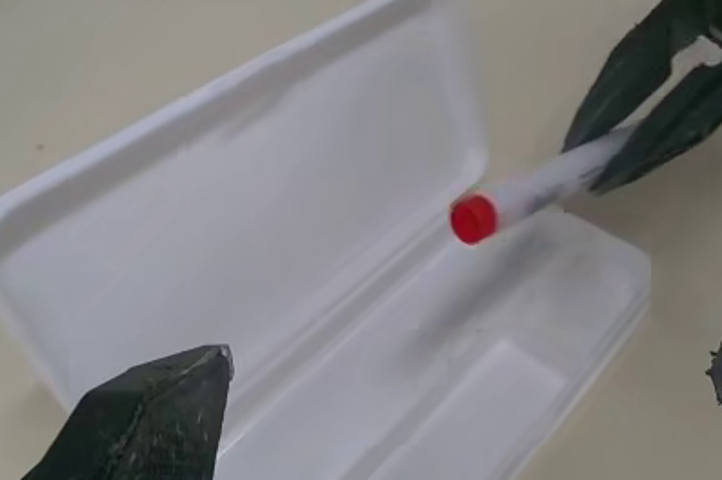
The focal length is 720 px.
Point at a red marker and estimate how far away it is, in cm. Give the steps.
Pixel: (488, 210)
Edge pixels: (453, 228), (624, 142)
Apparent size = √((624 - 453)² + (228 - 142)²) = 191 px
True size ≈ 6.4 cm
Depth = focal length · true size / apparent size = 720 · 6.4 / 191 = 24.1 cm
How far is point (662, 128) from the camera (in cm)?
22.6
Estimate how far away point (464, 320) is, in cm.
27.3
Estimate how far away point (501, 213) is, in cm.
23.9
